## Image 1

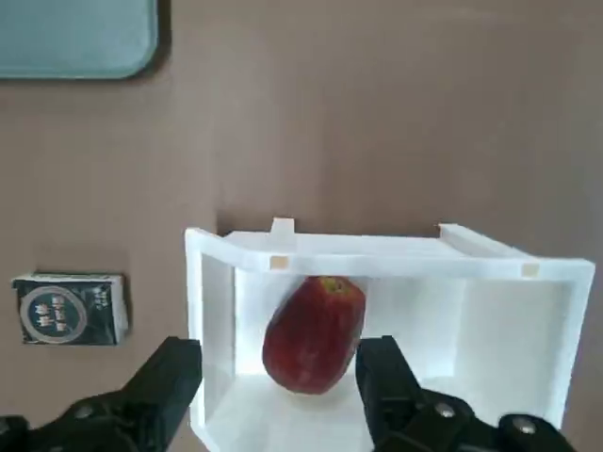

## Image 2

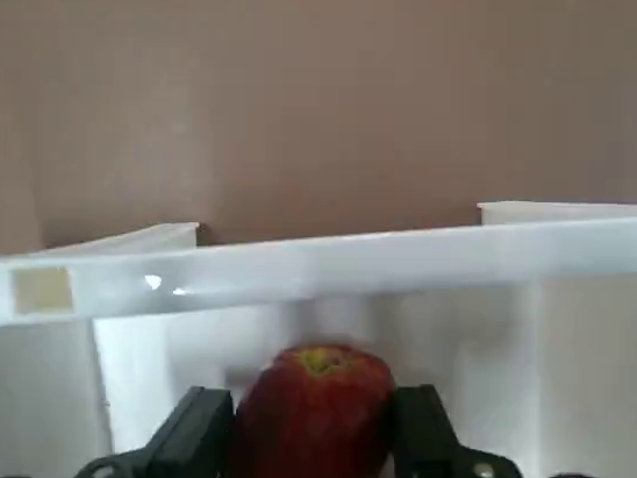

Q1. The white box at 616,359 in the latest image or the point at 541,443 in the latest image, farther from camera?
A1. point at 541,443 in the latest image

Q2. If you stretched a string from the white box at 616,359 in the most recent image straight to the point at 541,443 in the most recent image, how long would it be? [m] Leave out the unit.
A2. 0.072

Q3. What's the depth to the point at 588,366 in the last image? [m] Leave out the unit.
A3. 0.172

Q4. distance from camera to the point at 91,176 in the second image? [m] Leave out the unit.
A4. 0.184

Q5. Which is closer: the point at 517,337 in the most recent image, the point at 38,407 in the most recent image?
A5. point at 38,407 in the most recent image

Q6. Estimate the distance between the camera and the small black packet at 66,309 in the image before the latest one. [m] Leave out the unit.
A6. 0.279

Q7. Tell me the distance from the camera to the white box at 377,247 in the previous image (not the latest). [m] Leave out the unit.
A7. 0.261

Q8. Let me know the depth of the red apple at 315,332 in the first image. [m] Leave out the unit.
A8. 0.248

